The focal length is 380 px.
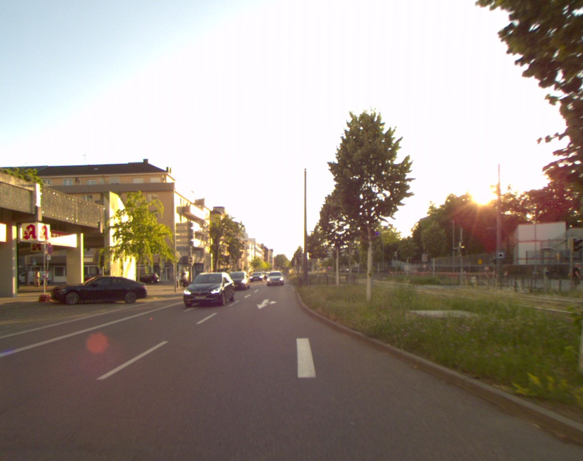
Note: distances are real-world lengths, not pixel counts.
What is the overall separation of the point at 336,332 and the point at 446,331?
2.71m

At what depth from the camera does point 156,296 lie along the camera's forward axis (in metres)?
25.7

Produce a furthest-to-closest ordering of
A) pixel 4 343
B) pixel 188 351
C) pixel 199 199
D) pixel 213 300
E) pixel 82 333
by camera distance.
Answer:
pixel 199 199 → pixel 213 300 → pixel 82 333 → pixel 4 343 → pixel 188 351

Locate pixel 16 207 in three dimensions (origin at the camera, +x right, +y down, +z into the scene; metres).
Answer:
(-14.77, -1.24, 19.68)

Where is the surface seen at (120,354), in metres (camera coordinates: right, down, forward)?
(-3.62, 2.61, 7.59)

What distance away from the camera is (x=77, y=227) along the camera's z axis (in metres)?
28.5

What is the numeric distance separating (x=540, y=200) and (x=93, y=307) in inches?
3532

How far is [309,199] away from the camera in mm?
32541

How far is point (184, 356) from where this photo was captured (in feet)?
23.7

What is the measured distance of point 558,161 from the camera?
17.7 feet

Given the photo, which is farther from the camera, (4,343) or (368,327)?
(4,343)

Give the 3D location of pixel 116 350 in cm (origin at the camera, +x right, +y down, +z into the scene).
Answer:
(-388, 263, 794)

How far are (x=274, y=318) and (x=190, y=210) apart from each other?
53.8 meters

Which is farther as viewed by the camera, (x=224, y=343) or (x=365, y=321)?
(x=365, y=321)

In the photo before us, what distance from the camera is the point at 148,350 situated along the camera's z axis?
311 inches

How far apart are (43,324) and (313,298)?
10269 mm

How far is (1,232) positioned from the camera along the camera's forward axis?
20316 mm

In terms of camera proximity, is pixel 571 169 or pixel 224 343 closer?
pixel 571 169

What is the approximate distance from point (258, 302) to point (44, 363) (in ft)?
41.2

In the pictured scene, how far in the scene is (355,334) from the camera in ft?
25.2

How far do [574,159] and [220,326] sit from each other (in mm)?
9038

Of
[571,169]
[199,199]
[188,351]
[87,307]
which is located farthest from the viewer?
[199,199]

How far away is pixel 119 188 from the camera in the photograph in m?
58.6
